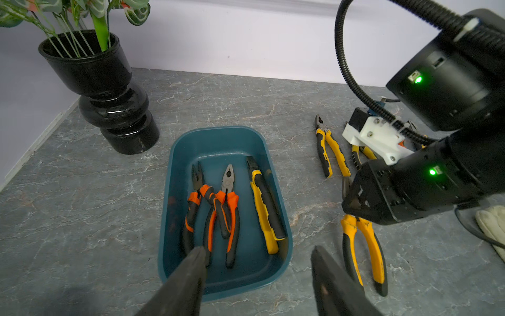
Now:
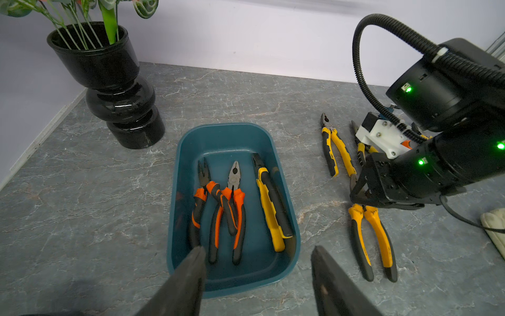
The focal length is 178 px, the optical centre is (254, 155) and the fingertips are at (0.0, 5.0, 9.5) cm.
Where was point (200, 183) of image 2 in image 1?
[194, 187]
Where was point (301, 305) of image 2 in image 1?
[295, 308]
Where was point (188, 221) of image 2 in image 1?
[181, 225]
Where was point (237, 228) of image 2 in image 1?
[230, 231]
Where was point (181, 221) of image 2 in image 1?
[174, 225]
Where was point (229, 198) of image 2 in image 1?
[223, 201]
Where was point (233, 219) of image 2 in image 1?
[226, 222]
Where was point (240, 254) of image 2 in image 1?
[234, 257]
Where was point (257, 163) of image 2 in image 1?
[250, 166]
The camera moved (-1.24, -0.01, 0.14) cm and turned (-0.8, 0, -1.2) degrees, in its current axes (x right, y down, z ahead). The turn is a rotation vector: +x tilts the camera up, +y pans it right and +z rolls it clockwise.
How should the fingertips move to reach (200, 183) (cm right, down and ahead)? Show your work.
Same point in image 1: (194, 187)
Lens distortion: small
Without the rotation = (194, 187) rotated by (0.8, 0, 1.2) degrees = (194, 183)
Shift in x = 194 - 200 = -6 px, too small to triangulate
Depth by eye ≈ 31.4 cm
Right of the camera ≈ -9.6 cm
Down from the camera ≈ 4.7 cm
From the fingertips = (right, down, depth) - fingertips = (-9.6, 4.7, 31.4) - (0.0, 5.0, 9.5) = (-9.6, -0.3, 21.9) cm
Between the fingers? no
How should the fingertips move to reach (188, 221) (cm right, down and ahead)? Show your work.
Same point in image 1: (181, 225)
Lens distortion: small
Without the rotation = (181, 225) rotated by (0.8, 0, 1.2) degrees = (180, 221)
Shift in x = 180 - 188 = -8 px, too small to triangulate
Depth by eye ≈ 27.6 cm
Right of the camera ≈ -10.4 cm
Down from the camera ≈ 9.6 cm
From the fingertips = (right, down, depth) - fingertips = (-10.4, 9.6, 27.6) - (0.0, 5.0, 9.5) = (-10.4, 4.6, 18.1) cm
Between the fingers? no
